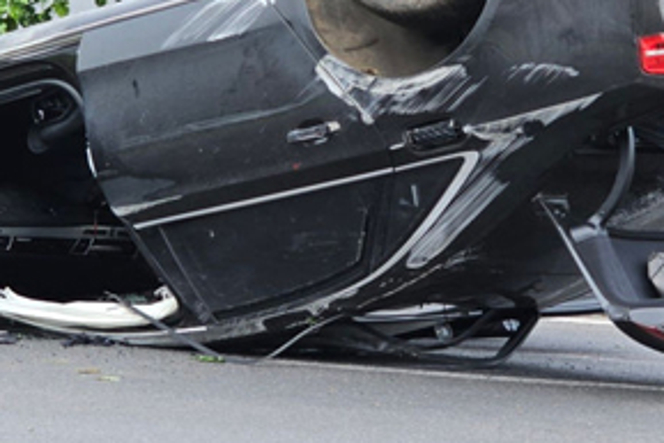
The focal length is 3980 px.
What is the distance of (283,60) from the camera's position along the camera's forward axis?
14140 millimetres

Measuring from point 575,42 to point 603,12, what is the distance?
16cm

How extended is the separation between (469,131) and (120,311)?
2.63 metres

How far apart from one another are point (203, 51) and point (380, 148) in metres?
0.85

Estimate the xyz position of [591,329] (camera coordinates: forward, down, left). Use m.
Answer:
(19.01, 0.52, -1.24)

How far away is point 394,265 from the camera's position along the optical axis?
47.2ft

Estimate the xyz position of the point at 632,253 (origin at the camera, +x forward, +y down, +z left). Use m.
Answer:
(14.10, 0.11, -1.06)

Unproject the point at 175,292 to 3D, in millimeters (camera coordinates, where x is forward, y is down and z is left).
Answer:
(15391, 275, 604)

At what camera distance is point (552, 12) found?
13.1m

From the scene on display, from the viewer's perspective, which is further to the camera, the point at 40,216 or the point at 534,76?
the point at 40,216

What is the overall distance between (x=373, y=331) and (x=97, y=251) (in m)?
1.72

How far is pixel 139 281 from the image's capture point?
17.1m

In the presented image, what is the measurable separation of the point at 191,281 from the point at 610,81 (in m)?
2.66

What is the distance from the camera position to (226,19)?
47.1ft

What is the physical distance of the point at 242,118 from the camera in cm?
1434

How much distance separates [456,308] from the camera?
1595 cm

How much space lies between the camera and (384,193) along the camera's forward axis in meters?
14.2

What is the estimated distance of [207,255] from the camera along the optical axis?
14999 millimetres

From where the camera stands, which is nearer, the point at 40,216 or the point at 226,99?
the point at 226,99

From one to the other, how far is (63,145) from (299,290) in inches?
102
